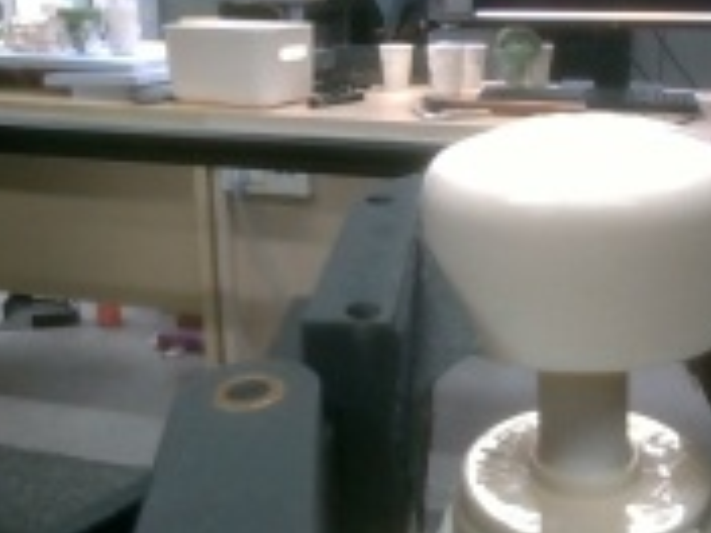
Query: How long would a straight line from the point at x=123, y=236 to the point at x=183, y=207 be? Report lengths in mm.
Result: about 151 millimetres
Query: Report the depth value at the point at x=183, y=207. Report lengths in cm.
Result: about 173.1 centimetres
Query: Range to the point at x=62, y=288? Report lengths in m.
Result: about 1.892 metres
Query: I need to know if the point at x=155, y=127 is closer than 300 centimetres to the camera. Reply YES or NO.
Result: YES
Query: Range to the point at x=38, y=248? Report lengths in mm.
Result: about 1874 millimetres
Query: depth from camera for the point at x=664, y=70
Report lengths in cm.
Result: about 182.9 centimetres
